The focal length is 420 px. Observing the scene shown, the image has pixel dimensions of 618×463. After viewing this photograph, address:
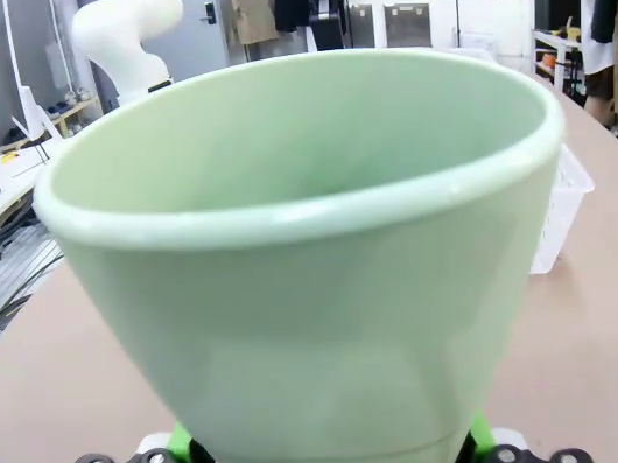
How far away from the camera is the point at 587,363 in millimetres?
187

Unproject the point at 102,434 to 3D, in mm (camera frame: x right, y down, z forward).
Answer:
(-115, 108, 193)

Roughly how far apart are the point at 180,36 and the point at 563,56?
3.25m

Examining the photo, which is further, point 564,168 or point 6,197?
point 6,197

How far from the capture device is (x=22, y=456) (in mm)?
179

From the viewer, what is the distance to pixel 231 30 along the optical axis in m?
3.67

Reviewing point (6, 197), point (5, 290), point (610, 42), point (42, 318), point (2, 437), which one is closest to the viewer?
point (2, 437)

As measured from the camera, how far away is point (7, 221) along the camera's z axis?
2.575ft

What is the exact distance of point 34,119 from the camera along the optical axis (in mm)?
778

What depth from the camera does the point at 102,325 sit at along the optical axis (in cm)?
26.9

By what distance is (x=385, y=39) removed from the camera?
3585mm

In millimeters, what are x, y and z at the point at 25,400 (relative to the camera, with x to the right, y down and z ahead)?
(-186, 105, 215)

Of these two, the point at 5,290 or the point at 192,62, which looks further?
the point at 192,62

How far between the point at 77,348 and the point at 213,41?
387.1 cm

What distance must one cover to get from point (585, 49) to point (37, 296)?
2.37 metres

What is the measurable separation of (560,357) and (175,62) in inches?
166.19

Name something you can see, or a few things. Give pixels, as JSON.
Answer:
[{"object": "mint-green cup", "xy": [302, 286]}]

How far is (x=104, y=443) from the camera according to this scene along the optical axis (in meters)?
0.19
